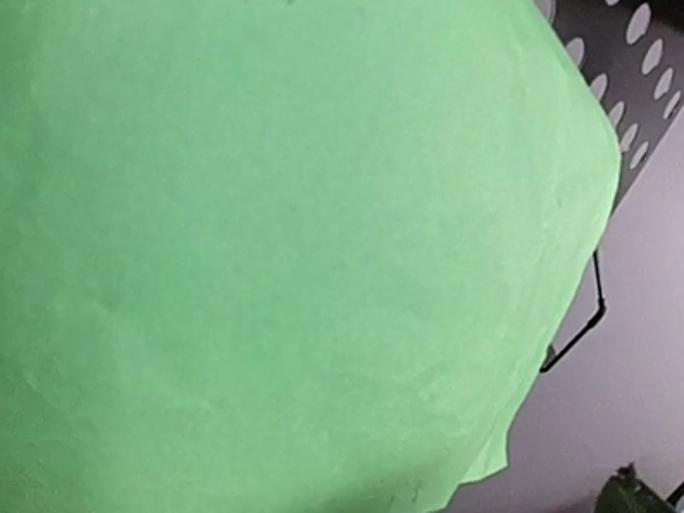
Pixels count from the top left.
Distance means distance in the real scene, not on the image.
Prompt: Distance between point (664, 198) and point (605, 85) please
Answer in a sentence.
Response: From point (664, 198) to point (605, 85) it is 61.8 cm.

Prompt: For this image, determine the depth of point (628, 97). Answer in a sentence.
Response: The estimated depth of point (628, 97) from the camera is 27.8 cm.

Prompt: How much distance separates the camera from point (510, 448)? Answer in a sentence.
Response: Point (510, 448) is at a depth of 86.1 cm.

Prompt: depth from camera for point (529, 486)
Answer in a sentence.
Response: Relative to the camera, point (529, 486) sits at a depth of 83.7 cm.

